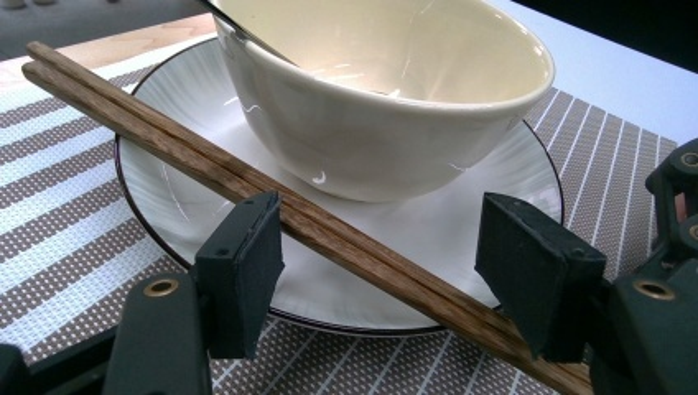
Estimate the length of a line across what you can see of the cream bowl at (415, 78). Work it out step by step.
True size: about 9.1 cm
Edge pixels: (241, 100), (537, 100)
Size in the image = 537 - 241 = 296 px
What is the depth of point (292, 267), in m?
0.125
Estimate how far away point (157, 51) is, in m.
0.218
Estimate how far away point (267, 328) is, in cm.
11.9
